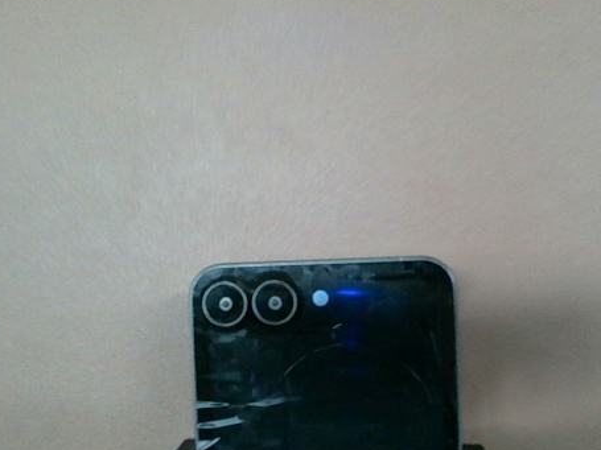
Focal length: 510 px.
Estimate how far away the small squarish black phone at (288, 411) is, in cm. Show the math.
True span ≈ 7.1 cm
Edges: (197, 415), (457, 405)
Span in the image = √((457 − 197)² + (415 − 405)²) = 260 px
Depth = focal length × true span ÷ span in the image = 510 × 7.1 ÷ 260 = 13.9 cm
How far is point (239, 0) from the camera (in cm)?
17.7
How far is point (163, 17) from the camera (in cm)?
17.7
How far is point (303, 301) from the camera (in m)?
0.14
